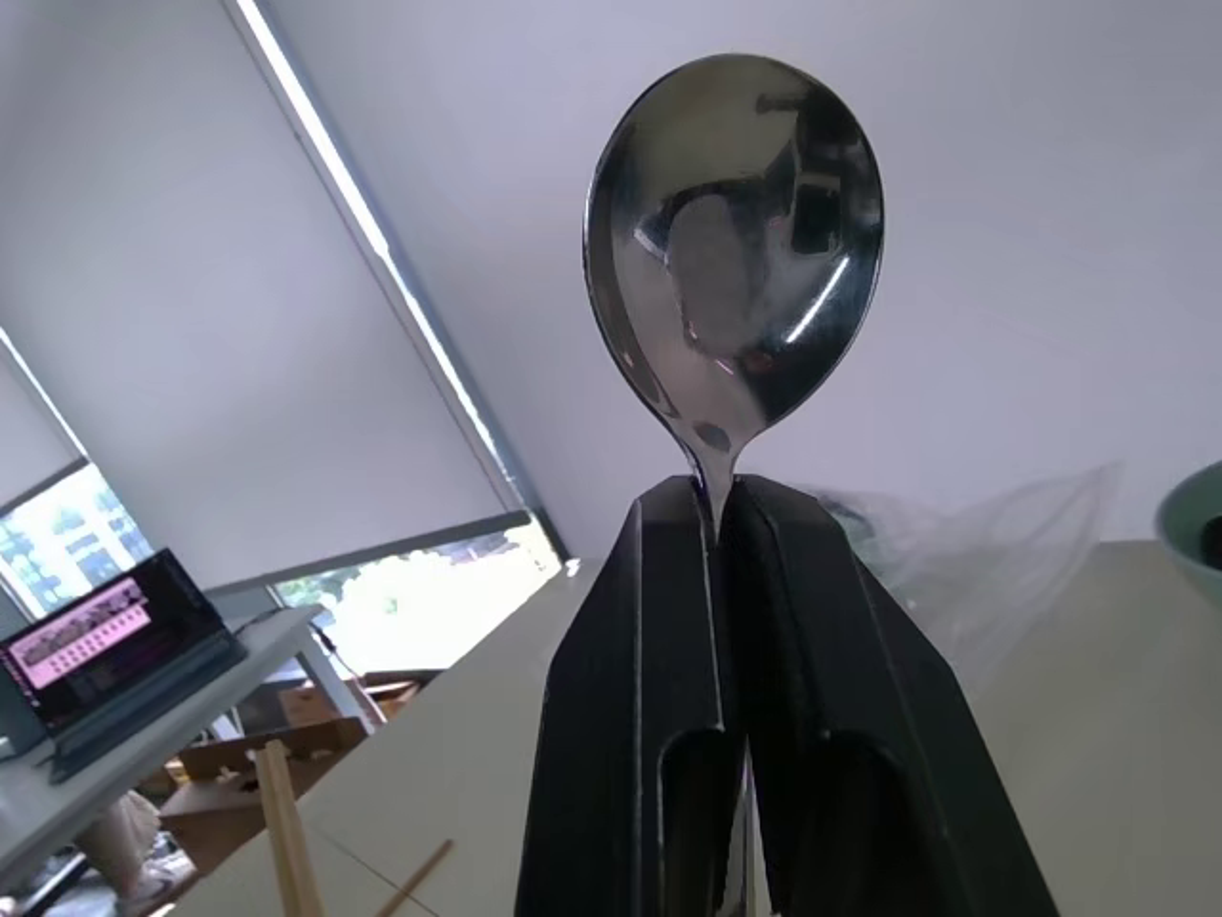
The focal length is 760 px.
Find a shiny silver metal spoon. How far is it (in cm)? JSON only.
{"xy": [736, 201], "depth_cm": 10.5}
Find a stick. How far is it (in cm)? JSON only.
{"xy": [413, 883], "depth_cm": 51.1}
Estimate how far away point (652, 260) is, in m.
0.10
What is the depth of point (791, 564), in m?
0.07
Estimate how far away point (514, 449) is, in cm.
105.7
